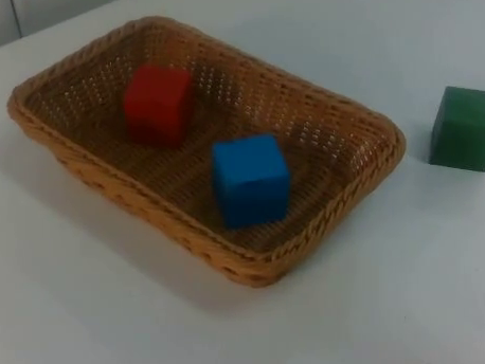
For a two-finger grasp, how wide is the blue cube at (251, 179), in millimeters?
62 mm
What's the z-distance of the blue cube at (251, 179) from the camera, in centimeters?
48.6 cm
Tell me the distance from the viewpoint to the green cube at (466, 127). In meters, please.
0.544 m
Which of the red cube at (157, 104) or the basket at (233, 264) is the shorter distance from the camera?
The basket
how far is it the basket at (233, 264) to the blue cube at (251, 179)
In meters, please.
0.079 m
